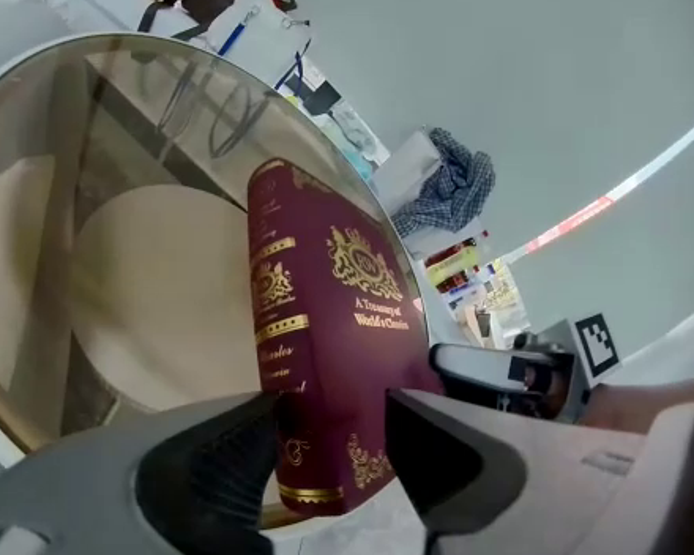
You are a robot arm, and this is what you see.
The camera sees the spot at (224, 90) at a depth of 35 centimeters.
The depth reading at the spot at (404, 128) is 65 centimeters.
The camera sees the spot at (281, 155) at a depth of 55 centimeters.
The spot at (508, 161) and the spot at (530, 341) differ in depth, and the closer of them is the spot at (530, 341).
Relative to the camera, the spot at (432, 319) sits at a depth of 84 centimeters.
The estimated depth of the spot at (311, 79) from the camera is 62 centimeters.
